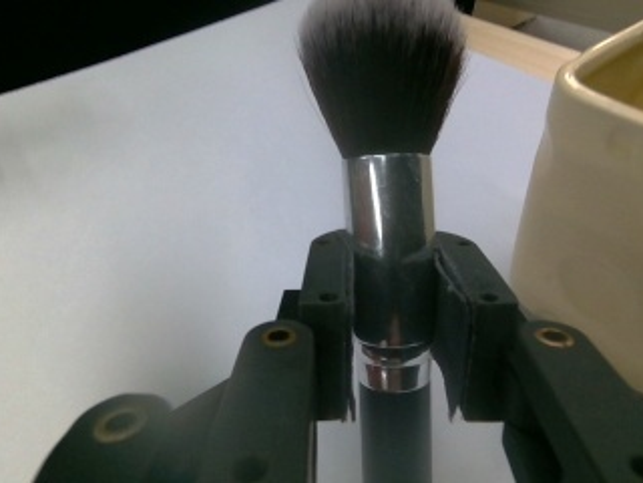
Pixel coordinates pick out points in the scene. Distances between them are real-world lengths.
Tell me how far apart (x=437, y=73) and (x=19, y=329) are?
25.2cm

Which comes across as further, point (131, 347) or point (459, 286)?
point (131, 347)

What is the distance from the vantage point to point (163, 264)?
25.5 centimetres

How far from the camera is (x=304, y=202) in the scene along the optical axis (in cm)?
27.1

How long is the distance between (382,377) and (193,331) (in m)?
0.152

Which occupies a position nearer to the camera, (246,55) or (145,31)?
(246,55)

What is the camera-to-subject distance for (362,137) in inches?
3.34

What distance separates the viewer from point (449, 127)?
11.88 inches

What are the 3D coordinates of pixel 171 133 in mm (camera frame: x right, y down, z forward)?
(-118, -85, 353)

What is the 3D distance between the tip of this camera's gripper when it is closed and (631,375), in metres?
0.117

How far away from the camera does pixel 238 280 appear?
0.237m

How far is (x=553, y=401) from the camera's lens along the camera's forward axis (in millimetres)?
54

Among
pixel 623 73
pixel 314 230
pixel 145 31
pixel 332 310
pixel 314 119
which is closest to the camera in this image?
pixel 332 310

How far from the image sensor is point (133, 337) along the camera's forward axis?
223 millimetres

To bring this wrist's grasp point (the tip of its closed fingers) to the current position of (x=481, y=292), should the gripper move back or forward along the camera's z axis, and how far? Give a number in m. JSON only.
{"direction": "back", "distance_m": 0.038}

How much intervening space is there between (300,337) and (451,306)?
0.029 meters

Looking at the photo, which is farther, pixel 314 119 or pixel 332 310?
pixel 314 119

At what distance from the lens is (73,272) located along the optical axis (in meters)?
0.262

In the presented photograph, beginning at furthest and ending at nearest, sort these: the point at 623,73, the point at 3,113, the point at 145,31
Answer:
the point at 145,31
the point at 3,113
the point at 623,73

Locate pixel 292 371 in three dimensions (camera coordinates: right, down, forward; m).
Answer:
(-0.004, 0.018, 0.062)

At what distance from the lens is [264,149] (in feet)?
1.040

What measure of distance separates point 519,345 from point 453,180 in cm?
21.1

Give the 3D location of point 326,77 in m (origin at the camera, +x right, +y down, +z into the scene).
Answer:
(0.001, -0.033, 0.087)

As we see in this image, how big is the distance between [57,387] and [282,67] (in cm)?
31.2

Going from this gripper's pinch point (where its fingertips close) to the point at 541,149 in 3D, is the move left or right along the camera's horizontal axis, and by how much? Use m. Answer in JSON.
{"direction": "right", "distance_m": 0.059}

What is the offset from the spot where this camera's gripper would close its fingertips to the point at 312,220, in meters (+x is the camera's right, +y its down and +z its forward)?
(-0.021, -0.021, 0.148)

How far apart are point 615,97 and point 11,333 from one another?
0.991ft
